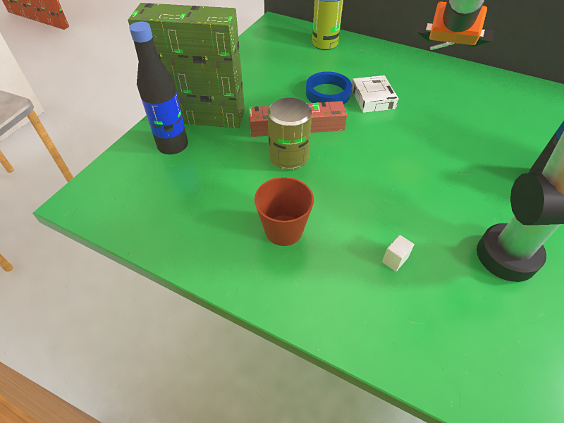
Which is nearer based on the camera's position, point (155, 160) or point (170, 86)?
point (170, 86)

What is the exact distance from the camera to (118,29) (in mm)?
2544

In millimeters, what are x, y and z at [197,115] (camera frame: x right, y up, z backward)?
(-168, 191, -789)

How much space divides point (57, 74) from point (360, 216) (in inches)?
87.66

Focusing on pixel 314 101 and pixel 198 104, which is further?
pixel 314 101

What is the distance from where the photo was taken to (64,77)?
2.20 m

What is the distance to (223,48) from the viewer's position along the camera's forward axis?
67.1 centimetres

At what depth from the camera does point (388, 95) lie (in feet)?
2.71

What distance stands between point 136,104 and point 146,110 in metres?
1.51

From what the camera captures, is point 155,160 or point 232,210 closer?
point 232,210

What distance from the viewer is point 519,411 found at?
47.6cm

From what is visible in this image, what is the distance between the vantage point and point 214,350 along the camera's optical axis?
1.26 metres

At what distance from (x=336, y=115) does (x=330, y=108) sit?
0.03 m

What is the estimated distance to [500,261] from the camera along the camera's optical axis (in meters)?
0.57

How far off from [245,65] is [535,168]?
646 millimetres

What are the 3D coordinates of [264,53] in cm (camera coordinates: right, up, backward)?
(-4.2, 38.8, -97.9)

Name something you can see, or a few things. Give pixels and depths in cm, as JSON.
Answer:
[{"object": "box", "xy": [199, 59], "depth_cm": 69.2}, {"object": "bottle", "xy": [158, 93], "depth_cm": 65.1}, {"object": "cup", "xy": [283, 206], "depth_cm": 64.6}]

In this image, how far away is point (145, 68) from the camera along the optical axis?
628mm
